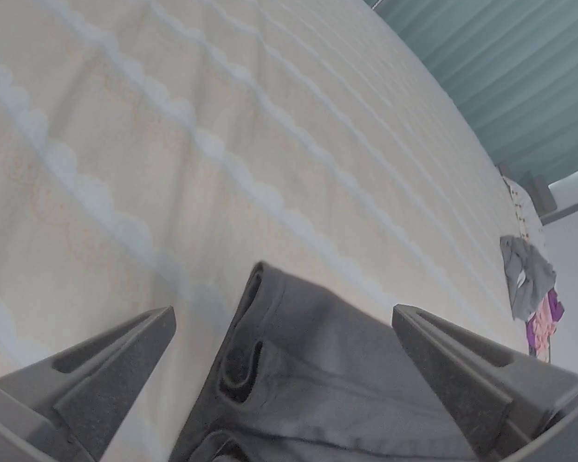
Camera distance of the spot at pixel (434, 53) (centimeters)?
103.8 centimeters or so.

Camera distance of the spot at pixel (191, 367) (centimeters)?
11.0 centimeters or so.

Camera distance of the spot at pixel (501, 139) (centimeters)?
123.9 centimeters or so.

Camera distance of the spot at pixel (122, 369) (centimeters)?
5.9 centimeters or so.

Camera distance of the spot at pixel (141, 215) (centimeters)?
11.5 centimeters or so.

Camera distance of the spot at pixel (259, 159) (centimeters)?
17.0 centimeters or so.

